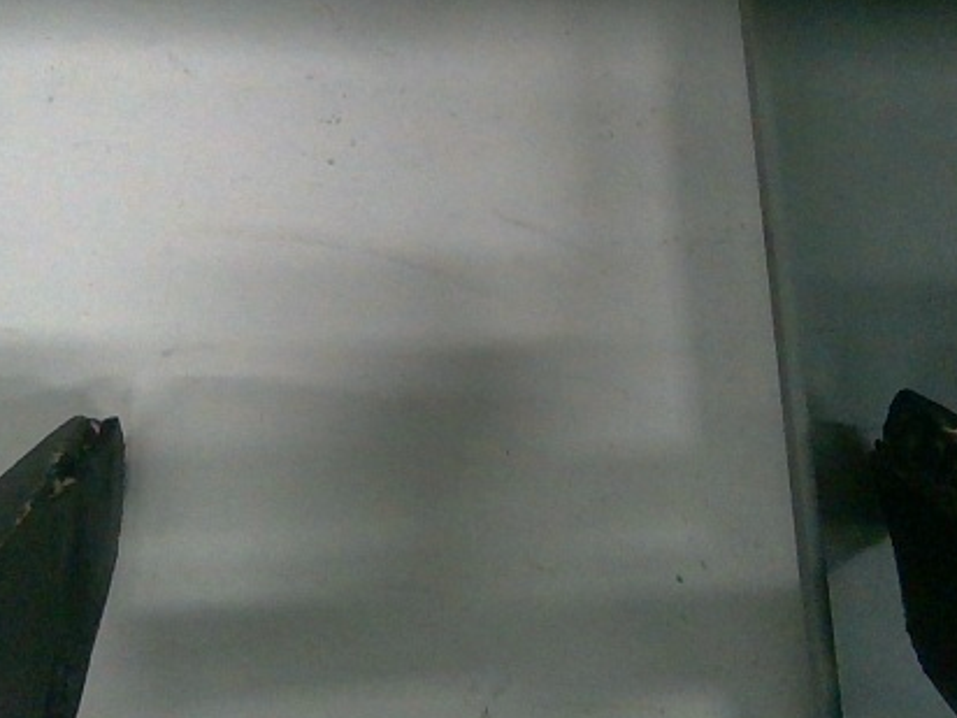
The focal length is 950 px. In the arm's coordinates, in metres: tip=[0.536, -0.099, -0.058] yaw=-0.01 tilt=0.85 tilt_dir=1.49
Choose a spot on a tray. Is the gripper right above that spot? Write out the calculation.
Tray: at (342, 187)
Going straight down, the gripper lands at: (485, 450)
Offset right in the picture ≈ -0.015 m
Offset up in the picture ≈ 0.031 m
Picture right, in the arm's axes = (cos(yaw), sin(yaw)) = (cos(-0.01), sin(-0.01)) = (1.000, -0.010)
Picture up, in the arm's axes = (-sin(yaw), cos(yaw)) = (0.010, 1.000)
Move = offset right × picture right + offset up × picture up = -0.015 × (1.000, -0.010) + 0.031 × (0.010, 1.000) = (-0.015, 0.031) m
Target = tip + move = (0.536, -0.099) + (-0.015, 0.031) = (0.521, -0.068) m
Length of the move = √((-0.015)² + 0.031²) = 0.034 m
Lined up (within 0.02 m)? 0.034 ≥ 0.02, so no
